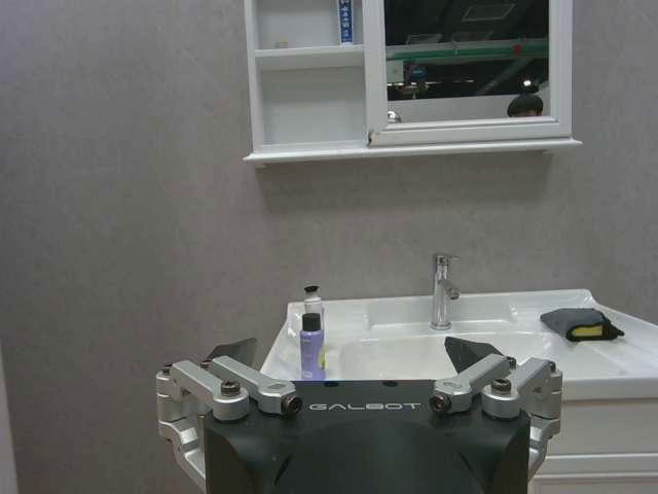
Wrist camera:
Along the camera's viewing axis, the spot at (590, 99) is 40in out.
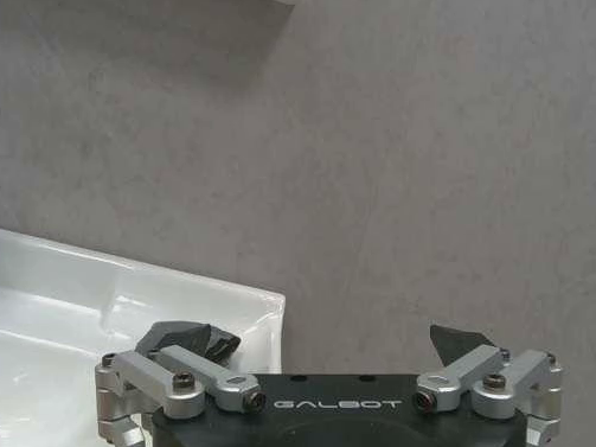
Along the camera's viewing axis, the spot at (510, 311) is 26in out.
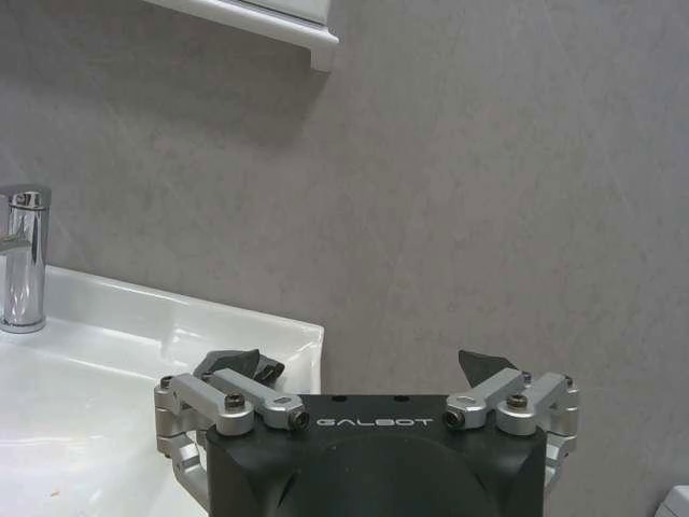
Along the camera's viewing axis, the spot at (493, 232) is 25in out.
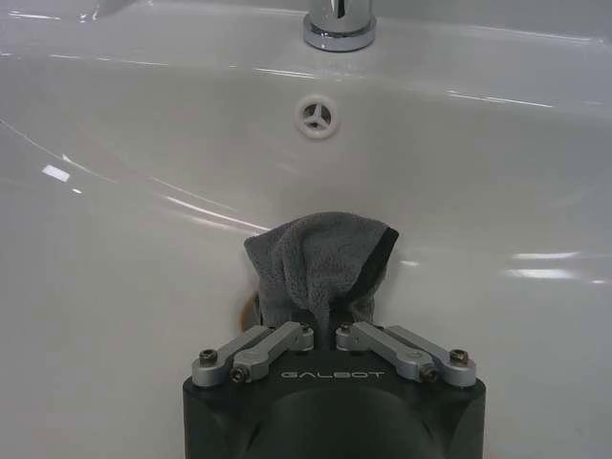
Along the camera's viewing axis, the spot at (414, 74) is 9in out.
